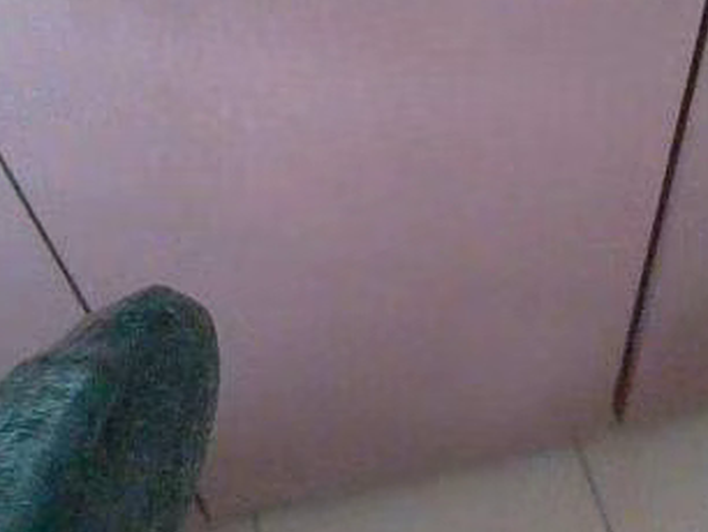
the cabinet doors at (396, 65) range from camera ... 43 centimeters
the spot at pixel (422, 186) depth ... 50 centimeters
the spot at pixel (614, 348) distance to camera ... 70 centimeters
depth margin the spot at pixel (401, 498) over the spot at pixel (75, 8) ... 46 centimeters
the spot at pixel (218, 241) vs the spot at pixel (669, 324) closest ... the spot at pixel (218, 241)
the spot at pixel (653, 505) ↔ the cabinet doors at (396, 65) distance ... 55 centimeters
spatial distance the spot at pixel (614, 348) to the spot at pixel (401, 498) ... 26 centimeters
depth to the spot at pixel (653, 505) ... 81 centimeters
